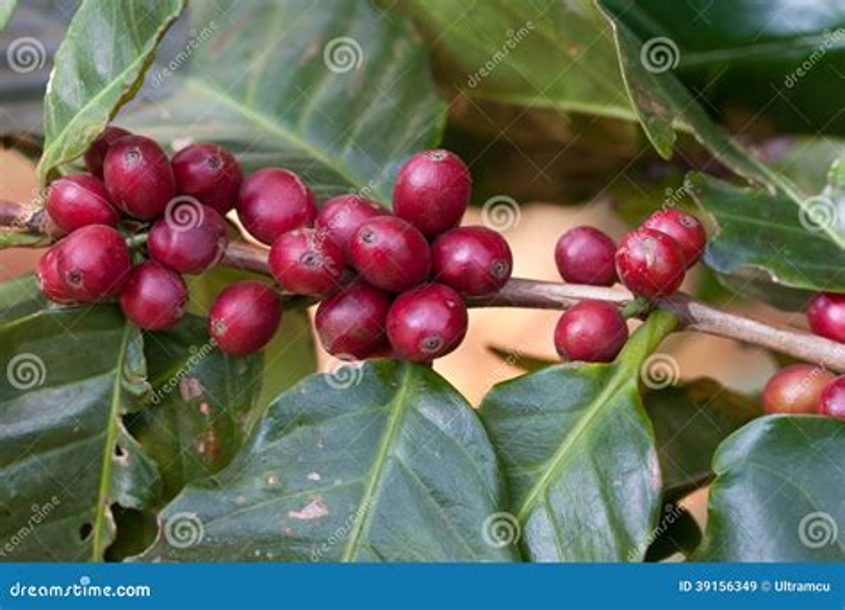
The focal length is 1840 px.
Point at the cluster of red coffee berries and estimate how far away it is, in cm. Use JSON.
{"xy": [305, 245], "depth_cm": 33.1}
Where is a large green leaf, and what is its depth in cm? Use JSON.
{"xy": [350, 478], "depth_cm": 33.3}
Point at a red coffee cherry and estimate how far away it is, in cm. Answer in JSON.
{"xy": [432, 191], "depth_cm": 33.4}
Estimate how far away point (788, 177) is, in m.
0.39
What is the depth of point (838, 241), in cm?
36.6
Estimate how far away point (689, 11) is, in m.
0.38
